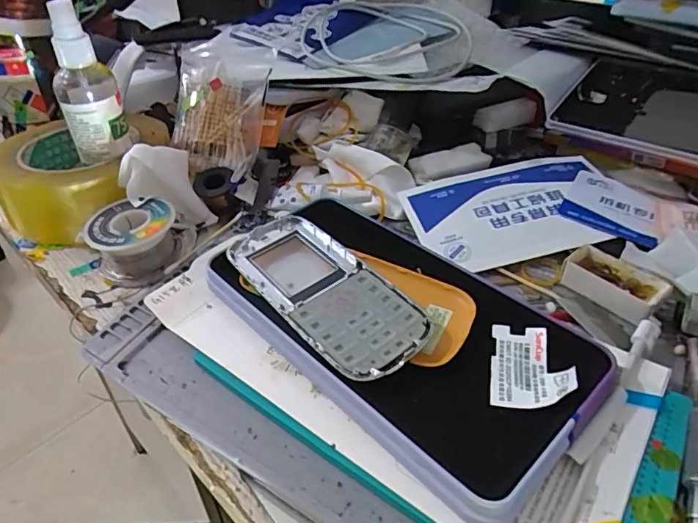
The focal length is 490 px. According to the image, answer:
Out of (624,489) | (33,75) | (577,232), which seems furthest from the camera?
(33,75)

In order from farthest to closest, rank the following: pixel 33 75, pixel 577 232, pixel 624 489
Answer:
pixel 33 75, pixel 577 232, pixel 624 489

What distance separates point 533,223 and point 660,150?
0.378ft

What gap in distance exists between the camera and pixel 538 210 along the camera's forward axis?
1.035ft

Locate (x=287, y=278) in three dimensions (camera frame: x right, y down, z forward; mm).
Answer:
(-33, 9, 259)

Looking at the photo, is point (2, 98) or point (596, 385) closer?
point (596, 385)

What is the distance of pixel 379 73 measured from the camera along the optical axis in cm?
36.4

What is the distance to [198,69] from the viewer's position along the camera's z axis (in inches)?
13.86

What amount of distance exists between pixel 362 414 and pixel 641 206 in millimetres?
232

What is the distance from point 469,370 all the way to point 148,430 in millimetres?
864

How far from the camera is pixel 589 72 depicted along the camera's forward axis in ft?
1.36

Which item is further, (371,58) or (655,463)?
(371,58)

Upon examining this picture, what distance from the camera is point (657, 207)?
0.31 m

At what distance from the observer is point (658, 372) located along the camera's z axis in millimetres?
224

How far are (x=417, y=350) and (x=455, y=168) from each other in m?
0.18

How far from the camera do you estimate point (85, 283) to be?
293 mm

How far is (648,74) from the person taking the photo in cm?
39.6

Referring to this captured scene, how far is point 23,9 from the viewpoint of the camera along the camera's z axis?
34.6 cm

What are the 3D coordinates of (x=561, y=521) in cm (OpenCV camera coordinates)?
(7.4, 9.0, 17.6)

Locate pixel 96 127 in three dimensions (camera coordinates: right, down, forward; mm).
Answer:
(-165, -87, 311)

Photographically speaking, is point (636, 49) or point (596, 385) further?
point (636, 49)

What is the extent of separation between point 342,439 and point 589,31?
405mm

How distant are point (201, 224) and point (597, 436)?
256 mm
